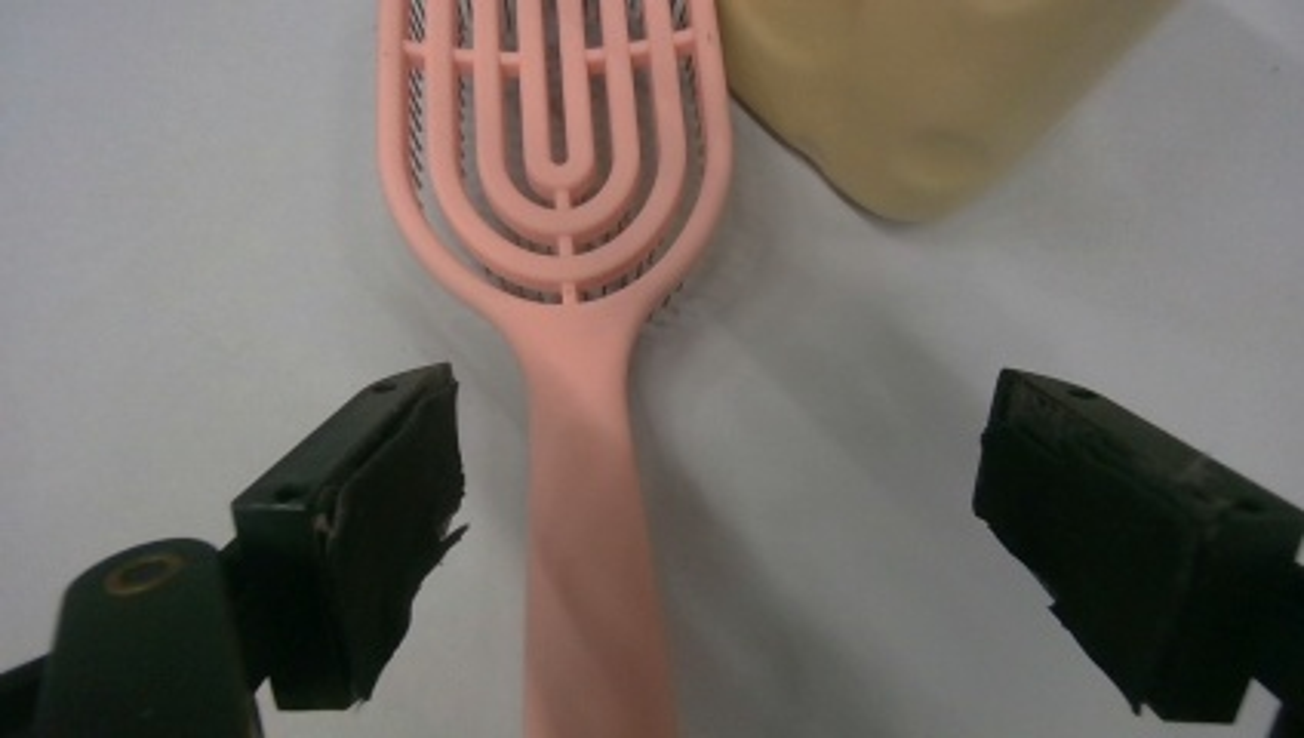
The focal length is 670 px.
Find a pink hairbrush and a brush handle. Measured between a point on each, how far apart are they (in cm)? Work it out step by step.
Pink hairbrush: at (558, 146), depth ≈ 14.4 cm
Brush handle: at (601, 693), depth ≈ 11.6 cm
Difference in the image plane ≈ 10.5 cm
Depth difference = 14.4 - 11.6 = 2.8 cm
Distance = sqrt(difference in the image plane^2 + depth difference^2) = sqrt(10.5^2 + 2.8^2) = 10.9 cm
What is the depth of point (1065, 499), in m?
0.08
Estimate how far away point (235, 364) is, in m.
0.16
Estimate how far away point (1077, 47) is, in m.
0.10
